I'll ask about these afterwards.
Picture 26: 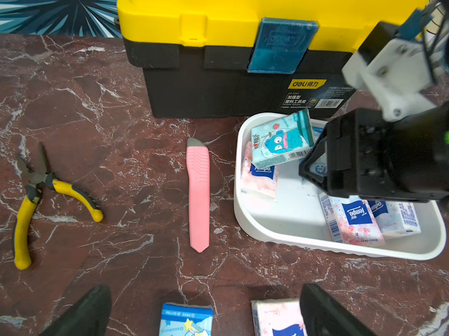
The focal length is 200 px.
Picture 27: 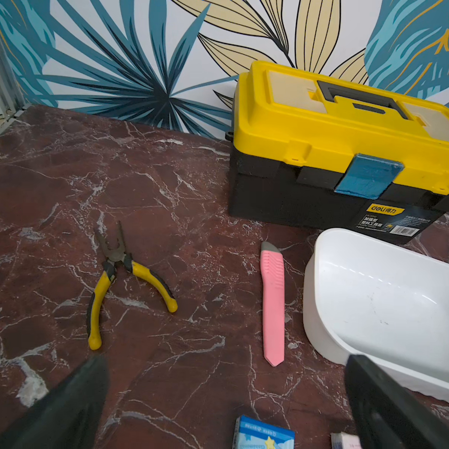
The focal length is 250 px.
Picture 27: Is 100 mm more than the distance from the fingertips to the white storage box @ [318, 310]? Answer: Nope.
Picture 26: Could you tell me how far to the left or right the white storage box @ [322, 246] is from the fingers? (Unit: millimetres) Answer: 121 mm right.
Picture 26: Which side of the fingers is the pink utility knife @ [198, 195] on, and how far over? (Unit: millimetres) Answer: 9 mm left.
